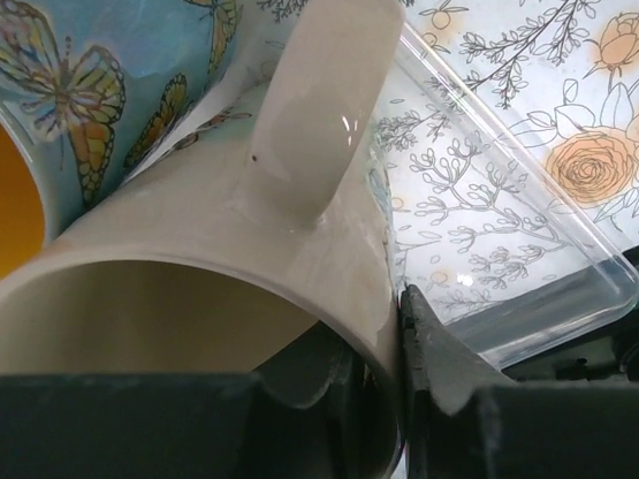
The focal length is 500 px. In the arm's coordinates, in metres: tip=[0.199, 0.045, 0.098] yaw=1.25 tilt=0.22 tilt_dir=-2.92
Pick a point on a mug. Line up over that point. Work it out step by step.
Mug: at (233, 250)
Spot straight below the gripper: (408, 143)
Offset right in the image ≈ -0.022 m
Offset up in the image ≈ 0.048 m (measured in the arm's xy plane; from this camera angle, the point appears below the landing spot)
Image right, in the arm's axes = (cos(yaw), sin(yaw)) = (cos(1.25), sin(1.25)) = (0.315, 0.949)
Image up, in the arm's axes = (-sin(yaw), cos(yaw)) = (-0.949, 0.315)
Move = offset right · image right + offset up · image up = -0.022 · (0.315, 0.949) + 0.048 · (-0.949, 0.315) = (-0.052, -0.006) m
Target = tip + move = (0.199, 0.045) + (-0.052, -0.006) = (0.147, 0.039) m
Distance to move = √((-0.052)² + (-0.006)²) = 0.052 m
Lined up before the move (within 0.02 m)? 0.052 ≥ 0.02, so no
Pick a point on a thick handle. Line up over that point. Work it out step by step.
Thick handle: at (337, 56)
Spot straight below the gripper: (408, 143)
Offset right in the image ≈ -0.006 m
Offset up in the image ≈ 0.076 m
Image right, in the arm's axes = (cos(yaw), sin(yaw)) = (cos(1.25), sin(1.25)) = (0.315, 0.949)
Image up, in the arm's axes = (-sin(yaw), cos(yaw)) = (-0.949, 0.315)
Move = offset right · image right + offset up · image up = -0.006 · (0.315, 0.949) + 0.076 · (-0.949, 0.315) = (-0.074, 0.018) m
Target = tip + move = (0.199, 0.045) + (-0.074, 0.018) = (0.125, 0.063) m
Distance to move = √((-0.074)² + 0.018²) = 0.076 m
Lined up before the move (within 0.02 m)? 0.076 ≥ 0.02, so no
